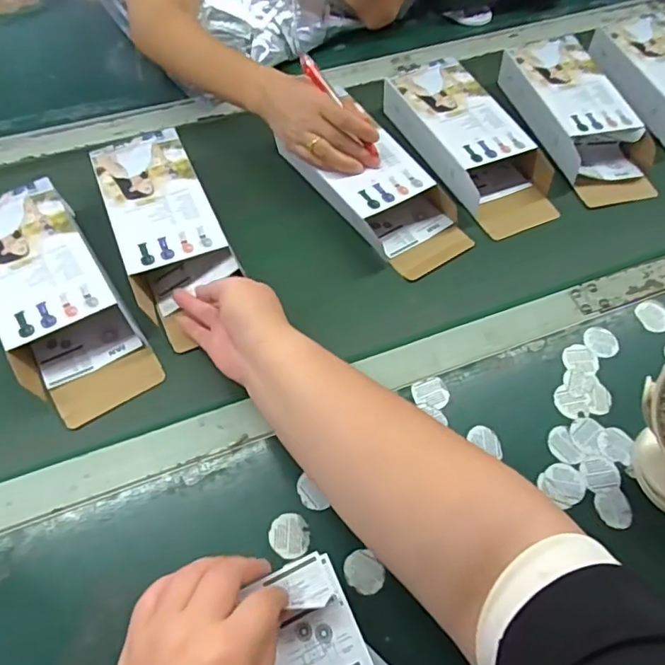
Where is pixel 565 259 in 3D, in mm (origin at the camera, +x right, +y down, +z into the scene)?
(246, -77, 572)

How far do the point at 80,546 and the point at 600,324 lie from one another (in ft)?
1.641

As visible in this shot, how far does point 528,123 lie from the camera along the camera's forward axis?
672 millimetres

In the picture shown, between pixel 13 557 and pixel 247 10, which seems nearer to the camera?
pixel 13 557

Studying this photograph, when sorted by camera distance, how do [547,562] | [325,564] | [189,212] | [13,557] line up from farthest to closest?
[189,212], [13,557], [325,564], [547,562]

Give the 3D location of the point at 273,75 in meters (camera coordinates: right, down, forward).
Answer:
(-0.062, -0.272, 0.572)

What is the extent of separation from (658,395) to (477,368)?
6.05 inches

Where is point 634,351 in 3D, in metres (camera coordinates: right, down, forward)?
(0.286, 0.018, 0.513)

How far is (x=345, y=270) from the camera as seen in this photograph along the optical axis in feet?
1.889

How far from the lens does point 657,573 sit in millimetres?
424

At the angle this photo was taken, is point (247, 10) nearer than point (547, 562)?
No

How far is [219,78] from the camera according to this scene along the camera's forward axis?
609mm

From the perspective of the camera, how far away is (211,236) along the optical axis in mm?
526

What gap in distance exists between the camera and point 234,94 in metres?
0.603

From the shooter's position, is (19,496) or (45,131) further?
(45,131)

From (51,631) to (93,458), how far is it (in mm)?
127

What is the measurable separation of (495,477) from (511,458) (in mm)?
144

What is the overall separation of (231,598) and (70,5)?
0.917m

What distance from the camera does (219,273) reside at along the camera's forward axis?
20.62 inches

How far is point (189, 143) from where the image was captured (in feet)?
2.058

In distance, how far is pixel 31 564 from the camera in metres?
0.413

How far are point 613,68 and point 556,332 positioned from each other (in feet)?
1.303

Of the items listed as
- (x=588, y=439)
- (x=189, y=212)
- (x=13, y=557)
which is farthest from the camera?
(x=189, y=212)
